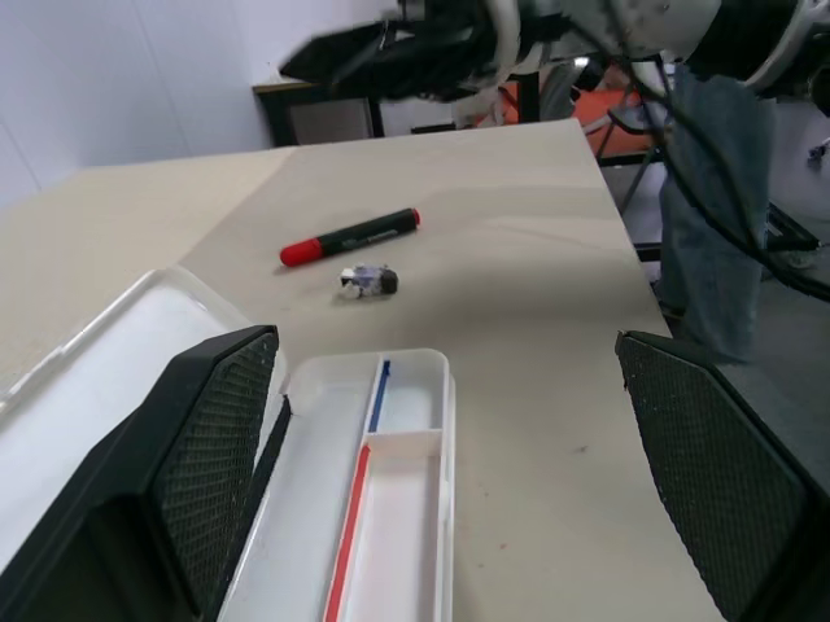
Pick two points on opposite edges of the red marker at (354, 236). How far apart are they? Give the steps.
Physical size ≈ 12.5 cm
Edge pixels: (280, 260), (419, 217)
Size in pixels = √((419 - 280)² + (260 - 217)²) = 145 px
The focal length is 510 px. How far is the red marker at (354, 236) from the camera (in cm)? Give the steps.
Distance = focal length × physical size / size in pixels = 510 × 12.5 / 145 = 44.0 cm
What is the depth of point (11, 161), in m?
0.665
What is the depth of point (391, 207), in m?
0.514
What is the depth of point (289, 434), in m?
0.254
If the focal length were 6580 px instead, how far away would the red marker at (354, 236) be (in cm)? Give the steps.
Distance = focal length × physical size / size in pixels = 6580 × 12.5 / 145 = 567.2 cm
